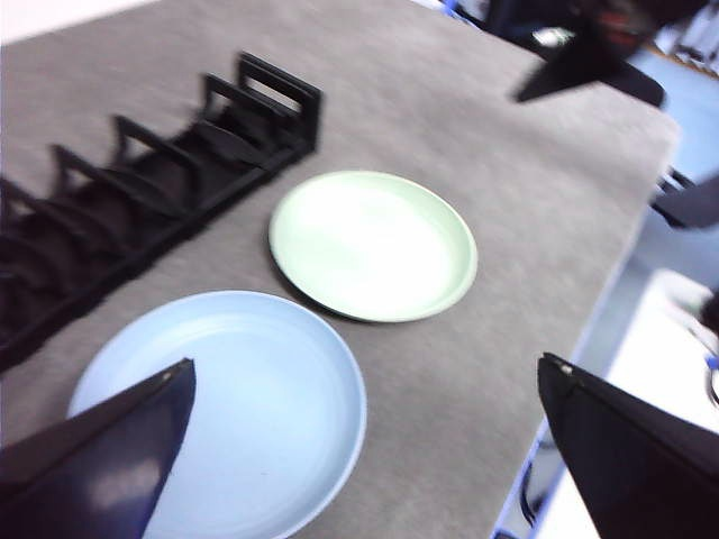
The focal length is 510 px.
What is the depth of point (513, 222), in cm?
57.9
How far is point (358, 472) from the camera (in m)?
0.369
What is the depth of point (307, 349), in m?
0.416
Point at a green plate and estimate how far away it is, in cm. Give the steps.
Pixel: (373, 245)
Edge pixels: (270, 247), (476, 247)
Apparent size = 476 - 270 = 206 px
Real size ≈ 20.8 cm
Distance from the camera = focal length * real size / apparent size = 510 * 20.8 / 206 = 51.5 cm
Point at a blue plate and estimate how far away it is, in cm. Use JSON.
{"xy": [224, 405], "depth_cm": 38.4}
